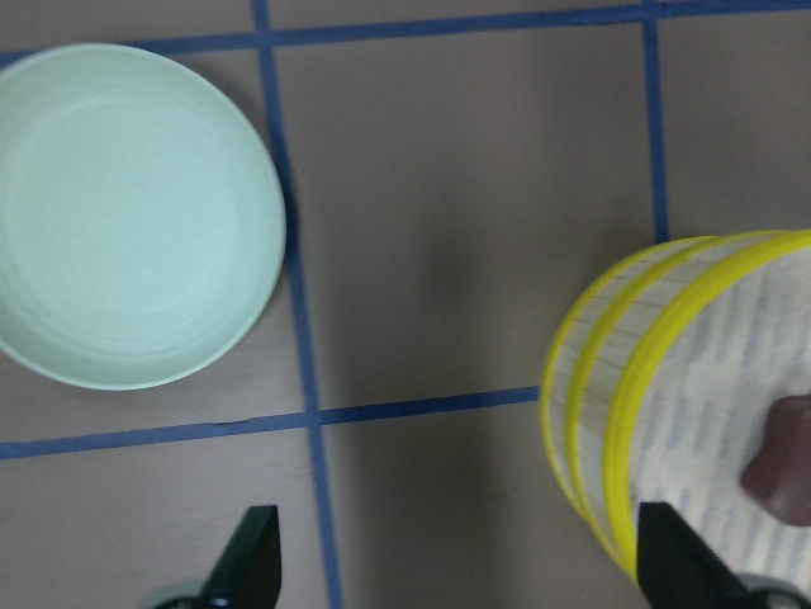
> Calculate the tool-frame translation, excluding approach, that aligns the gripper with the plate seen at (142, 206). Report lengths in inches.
Left 7.1 inches, up 3.9 inches
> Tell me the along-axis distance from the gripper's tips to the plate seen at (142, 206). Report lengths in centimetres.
Around 21.7 centimetres
